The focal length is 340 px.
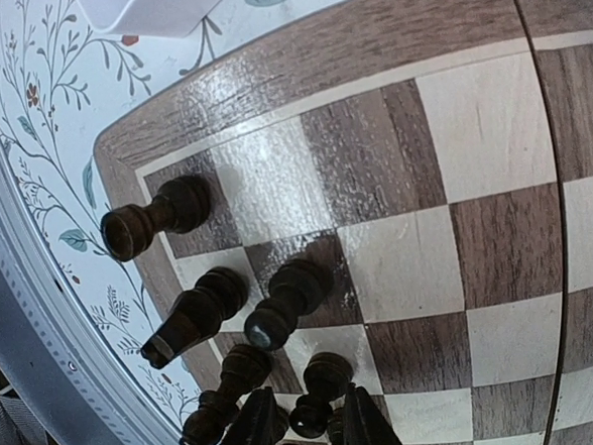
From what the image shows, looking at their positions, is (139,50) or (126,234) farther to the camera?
(139,50)

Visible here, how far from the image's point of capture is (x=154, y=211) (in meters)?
0.086

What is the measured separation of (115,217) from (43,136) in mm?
144

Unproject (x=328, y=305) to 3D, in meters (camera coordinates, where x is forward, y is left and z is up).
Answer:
(0.099, -0.009, -0.024)

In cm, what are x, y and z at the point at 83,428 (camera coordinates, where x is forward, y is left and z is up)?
(32.0, 26.9, -25.6)

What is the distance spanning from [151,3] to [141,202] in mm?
66

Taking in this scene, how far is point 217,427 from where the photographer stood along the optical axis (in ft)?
0.294

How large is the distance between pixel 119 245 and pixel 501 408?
126mm

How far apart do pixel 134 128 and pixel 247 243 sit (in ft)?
0.178

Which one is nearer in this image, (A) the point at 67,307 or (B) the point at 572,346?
(B) the point at 572,346

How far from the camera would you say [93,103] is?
13.9 centimetres

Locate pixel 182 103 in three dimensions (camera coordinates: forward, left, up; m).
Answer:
(0.093, 0.034, 0.035)

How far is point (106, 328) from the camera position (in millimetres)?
198

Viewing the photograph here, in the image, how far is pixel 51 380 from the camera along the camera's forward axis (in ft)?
0.974

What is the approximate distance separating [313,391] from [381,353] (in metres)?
0.024

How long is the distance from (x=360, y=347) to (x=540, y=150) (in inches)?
2.94

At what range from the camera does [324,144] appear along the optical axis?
0.083 m

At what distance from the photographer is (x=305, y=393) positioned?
0.378ft

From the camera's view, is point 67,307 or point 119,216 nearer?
point 119,216

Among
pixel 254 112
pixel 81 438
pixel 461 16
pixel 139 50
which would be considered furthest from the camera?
pixel 81 438

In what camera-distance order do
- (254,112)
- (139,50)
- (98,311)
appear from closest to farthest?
(254,112) < (139,50) < (98,311)

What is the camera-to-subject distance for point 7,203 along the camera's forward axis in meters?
0.205

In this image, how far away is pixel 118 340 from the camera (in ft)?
0.646
